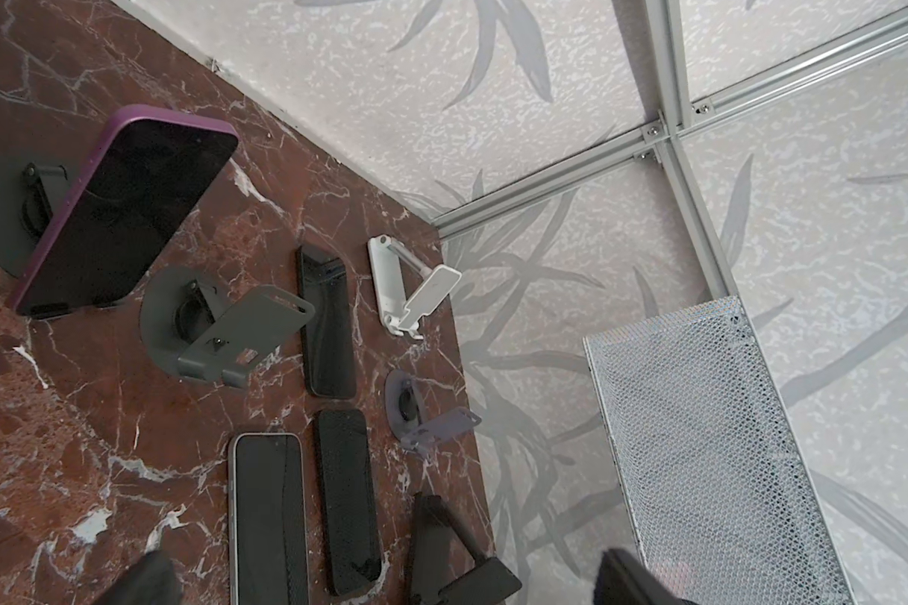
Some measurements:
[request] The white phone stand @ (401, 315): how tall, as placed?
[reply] Its top is 0.087 metres up.
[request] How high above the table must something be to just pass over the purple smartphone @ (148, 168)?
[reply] It reaches 0.141 metres.
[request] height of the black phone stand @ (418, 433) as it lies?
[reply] It's 0.071 metres tall.
